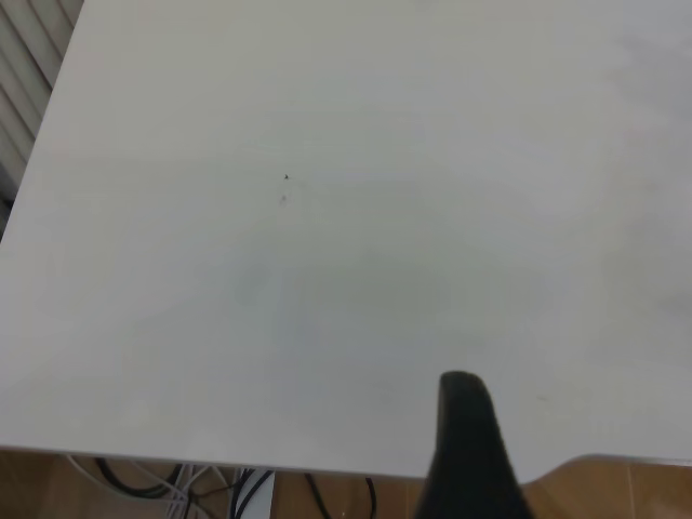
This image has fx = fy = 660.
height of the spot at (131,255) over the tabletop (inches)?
Its height is 0.0 in.
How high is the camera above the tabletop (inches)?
The camera is at 18.5 in.
